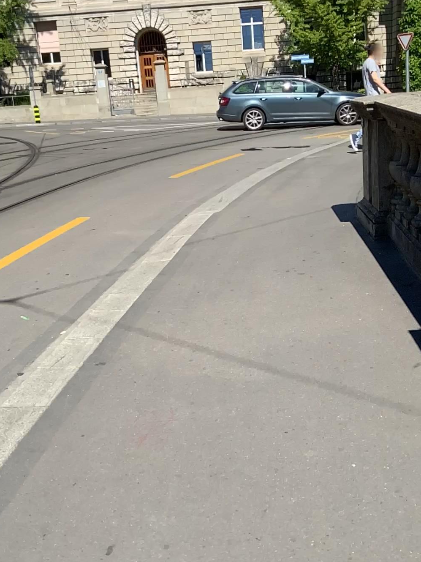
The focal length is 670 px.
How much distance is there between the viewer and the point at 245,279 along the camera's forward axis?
14.8ft

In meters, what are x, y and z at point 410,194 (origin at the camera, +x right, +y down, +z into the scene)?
(1.34, -0.58, 4.44)

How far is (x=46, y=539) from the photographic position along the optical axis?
7.21 ft

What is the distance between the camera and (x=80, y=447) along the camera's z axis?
106 inches

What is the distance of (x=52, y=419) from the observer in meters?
2.93

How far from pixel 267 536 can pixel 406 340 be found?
1606 millimetres

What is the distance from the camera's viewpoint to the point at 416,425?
256 cm

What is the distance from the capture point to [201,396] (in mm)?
3007

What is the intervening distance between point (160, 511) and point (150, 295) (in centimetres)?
222

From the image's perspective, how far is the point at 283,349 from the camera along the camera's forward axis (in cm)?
340

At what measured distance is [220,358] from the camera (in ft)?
11.1

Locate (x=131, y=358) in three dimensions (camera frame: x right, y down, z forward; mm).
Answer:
(-402, 398, 3491)

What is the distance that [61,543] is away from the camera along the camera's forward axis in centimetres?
217

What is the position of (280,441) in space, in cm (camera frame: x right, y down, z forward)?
(27, 61, 258)
